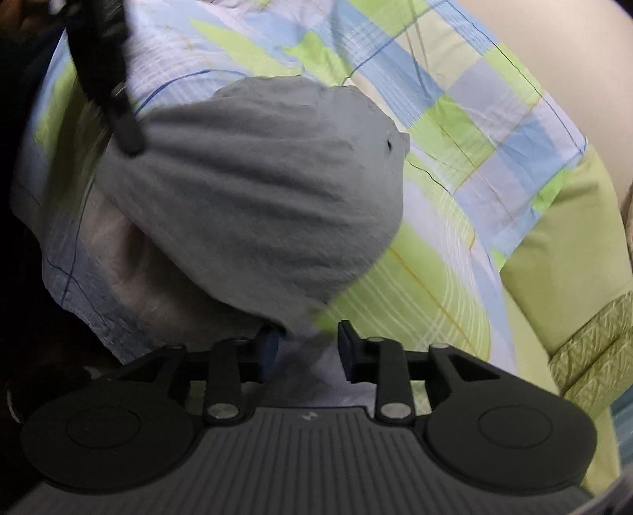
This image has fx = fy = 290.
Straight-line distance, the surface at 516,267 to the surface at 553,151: 31.4 cm.
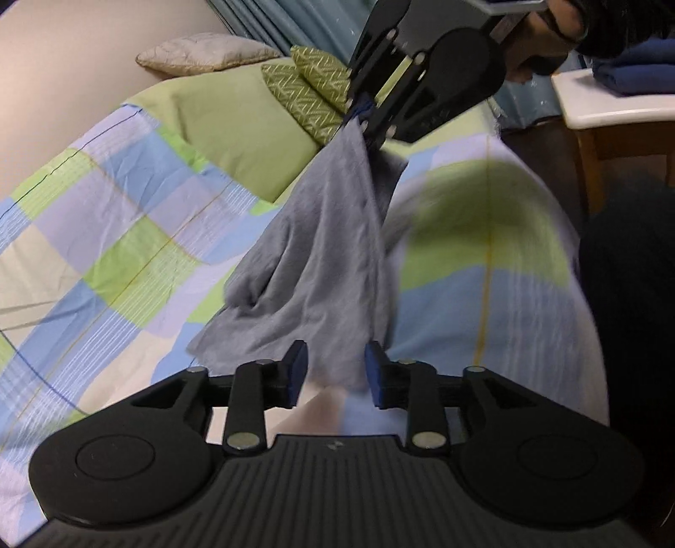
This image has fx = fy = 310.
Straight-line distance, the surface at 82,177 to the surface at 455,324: 62.4 cm.
